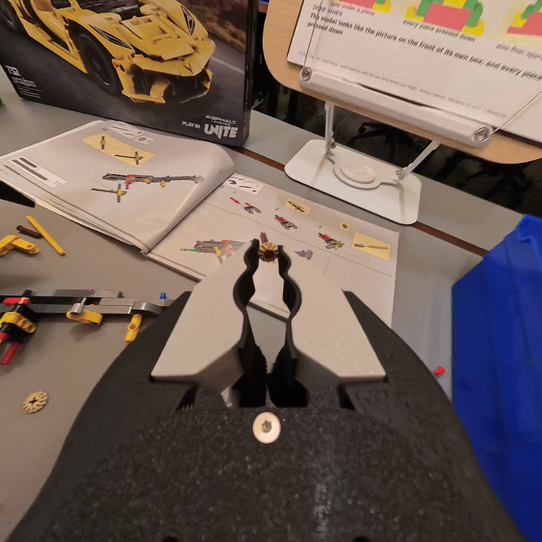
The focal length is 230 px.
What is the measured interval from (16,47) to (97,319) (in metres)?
0.452

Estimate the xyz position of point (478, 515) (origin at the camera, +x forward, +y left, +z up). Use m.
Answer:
(0.041, -0.037, -0.044)

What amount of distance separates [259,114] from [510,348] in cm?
55.7

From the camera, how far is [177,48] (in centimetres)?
30.9

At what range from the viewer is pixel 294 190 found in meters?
0.356

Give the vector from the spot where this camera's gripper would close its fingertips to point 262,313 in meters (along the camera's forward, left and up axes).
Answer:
(0.074, 0.007, -0.058)

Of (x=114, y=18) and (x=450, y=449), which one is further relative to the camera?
(x=114, y=18)

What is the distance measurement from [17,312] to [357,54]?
394 mm

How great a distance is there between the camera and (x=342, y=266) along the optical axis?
0.896 ft

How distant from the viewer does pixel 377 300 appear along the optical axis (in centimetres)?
25.2

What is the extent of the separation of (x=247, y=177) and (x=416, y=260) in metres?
0.268

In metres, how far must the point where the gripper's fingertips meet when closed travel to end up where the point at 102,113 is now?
0.446

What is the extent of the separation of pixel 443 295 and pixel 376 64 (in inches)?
10.55

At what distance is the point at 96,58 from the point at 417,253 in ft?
1.749

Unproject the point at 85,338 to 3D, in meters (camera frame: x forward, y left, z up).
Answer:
(0.190, 0.155, -0.056)

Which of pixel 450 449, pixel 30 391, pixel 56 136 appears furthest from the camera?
pixel 56 136

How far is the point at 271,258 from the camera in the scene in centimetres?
14.7

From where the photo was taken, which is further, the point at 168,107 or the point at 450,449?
the point at 168,107

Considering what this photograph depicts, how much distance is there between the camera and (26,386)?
166 mm

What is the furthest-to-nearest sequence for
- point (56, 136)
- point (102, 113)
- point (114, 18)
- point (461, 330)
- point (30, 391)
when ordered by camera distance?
point (102, 113) > point (56, 136) > point (114, 18) > point (461, 330) > point (30, 391)

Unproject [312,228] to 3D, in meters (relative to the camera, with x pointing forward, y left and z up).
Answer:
(0.306, -0.056, 0.057)

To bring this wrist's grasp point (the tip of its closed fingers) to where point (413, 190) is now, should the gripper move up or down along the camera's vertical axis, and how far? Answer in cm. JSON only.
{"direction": "up", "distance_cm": 12.5}

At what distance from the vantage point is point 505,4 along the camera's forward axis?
0.197 meters

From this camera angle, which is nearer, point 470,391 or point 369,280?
point 470,391

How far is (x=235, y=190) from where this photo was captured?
0.326 m

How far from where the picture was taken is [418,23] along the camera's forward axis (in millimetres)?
219

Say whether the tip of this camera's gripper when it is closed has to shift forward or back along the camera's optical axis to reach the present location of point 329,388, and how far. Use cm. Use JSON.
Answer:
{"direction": "back", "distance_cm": 9.2}
